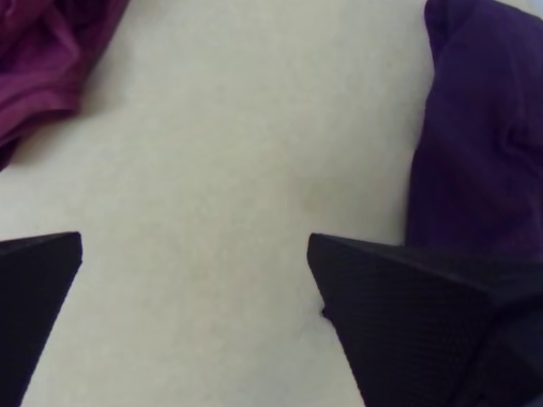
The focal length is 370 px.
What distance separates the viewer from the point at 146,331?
0.198 m

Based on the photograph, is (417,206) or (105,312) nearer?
(105,312)

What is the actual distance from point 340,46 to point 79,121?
16.5cm

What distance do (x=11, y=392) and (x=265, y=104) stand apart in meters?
0.185

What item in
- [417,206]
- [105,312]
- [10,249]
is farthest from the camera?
[417,206]

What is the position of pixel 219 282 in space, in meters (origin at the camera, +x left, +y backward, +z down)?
(0.028, -0.205, 0.045)

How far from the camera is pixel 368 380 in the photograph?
8.4 cm

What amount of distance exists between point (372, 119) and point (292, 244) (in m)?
0.090

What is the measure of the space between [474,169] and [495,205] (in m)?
0.026

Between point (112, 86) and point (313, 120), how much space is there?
0.118m

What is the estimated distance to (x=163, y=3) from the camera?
191mm

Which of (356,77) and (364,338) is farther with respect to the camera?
(356,77)

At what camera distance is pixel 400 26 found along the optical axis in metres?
0.222

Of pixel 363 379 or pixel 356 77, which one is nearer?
pixel 363 379

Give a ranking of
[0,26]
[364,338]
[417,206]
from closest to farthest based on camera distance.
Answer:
1. [364,338]
2. [0,26]
3. [417,206]

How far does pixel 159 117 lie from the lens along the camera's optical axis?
0.194m

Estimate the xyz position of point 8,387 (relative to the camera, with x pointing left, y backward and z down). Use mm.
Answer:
(54, -59, 44)

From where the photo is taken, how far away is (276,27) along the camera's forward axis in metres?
0.205

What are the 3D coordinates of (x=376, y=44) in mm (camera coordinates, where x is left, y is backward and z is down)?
(-72, -218, -100)

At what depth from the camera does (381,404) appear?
0.078 meters

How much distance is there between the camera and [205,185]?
201mm

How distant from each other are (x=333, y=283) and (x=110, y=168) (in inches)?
5.67

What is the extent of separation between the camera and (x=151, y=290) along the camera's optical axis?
0.198 m
